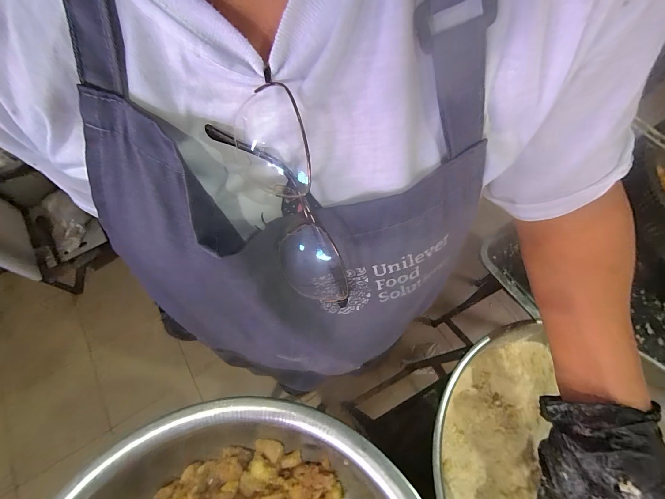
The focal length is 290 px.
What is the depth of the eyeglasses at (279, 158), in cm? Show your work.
Endpoints: (242, 105), (349, 297)
Actual size: about 13.2 cm
Size in pixels = sqrt((349 - 242)^2 + (297 - 105)^2) = 220 px
Depth = focal length * actual size / size in pixels = 290 * 13.2 / 220 = 17.4 cm
